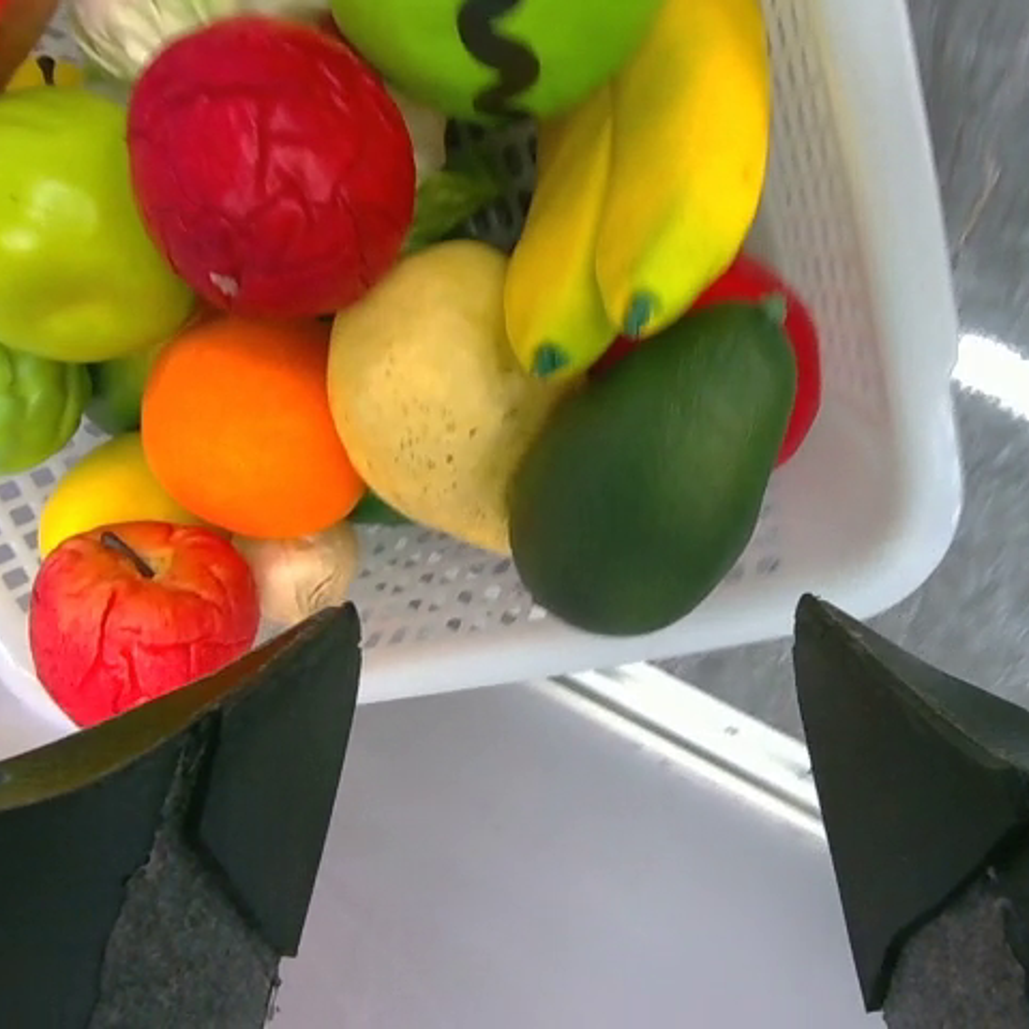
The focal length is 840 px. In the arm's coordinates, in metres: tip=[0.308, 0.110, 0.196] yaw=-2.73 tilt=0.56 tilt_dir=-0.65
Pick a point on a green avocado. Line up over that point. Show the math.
Green avocado: pixel (648, 472)
Going straight down, the gripper lands at: (637, 522)
Offset right in the image ~ 0.002 m
Offset up in the image ~ 0.011 m
Image right, in the arm's axes = (cos(yaw), sin(yaw)) = (cos(-2.73), sin(-2.73)) = (-0.916, -0.400)
Image up, in the arm's axes = (-sin(yaw), cos(yaw)) = (0.400, -0.916)
Move = offset right * image right + offset up * image up = 0.002 * (-0.916, -0.400) + 0.011 * (0.400, -0.916) = (0.003, -0.011) m
Target = tip + move = (0.308, 0.110) + (0.003, -0.011) = (0.311, 0.099) m
Distance to move = sqrt(0.003**2 + (-0.011)**2) = 0.011 m
Lined up to begin with (within 0.02 m)? 0.011 < 0.02, so yes
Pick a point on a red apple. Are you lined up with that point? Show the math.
Red apple: pixel (133, 622)
Going straight down, the gripper lands at: (637, 522)
Offset right in the image ~ -0.144 m
Offset up in the image ~ -0.045 m
Image right, in the arm's axes = (cos(yaw), sin(yaw)) = (cos(-2.73), sin(-2.73)) = (-0.916, -0.400)
Image up, in the arm's axes = (-sin(yaw), cos(yaw)) = (0.400, -0.916)
Move = offset right * image right + offset up * image up = -0.144 * (-0.916, -0.400) + (-0.045) * (0.400, -0.916) = (0.114, 0.099) m
Target = tip + move = (0.308, 0.110) + (0.114, 0.099) = (0.422, 0.209) m
Distance to move = sqrt(0.114**2 + 0.099**2) = 0.151 m
Lined up (within 0.02 m)? 0.151 >= 0.02, so no
